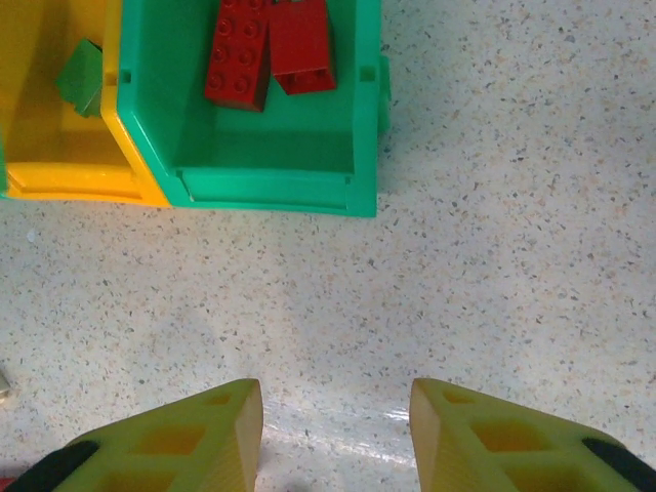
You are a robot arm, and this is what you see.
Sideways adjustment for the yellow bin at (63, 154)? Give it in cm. 19.1 centimeters left
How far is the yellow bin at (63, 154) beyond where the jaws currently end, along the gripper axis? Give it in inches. 8.4 inches
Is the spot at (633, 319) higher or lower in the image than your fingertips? higher
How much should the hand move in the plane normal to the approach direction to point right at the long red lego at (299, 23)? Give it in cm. 1.8 centimeters left, then 8.7 centimeters up
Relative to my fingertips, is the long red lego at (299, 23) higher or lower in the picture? higher
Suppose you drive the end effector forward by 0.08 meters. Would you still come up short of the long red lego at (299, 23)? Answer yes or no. yes
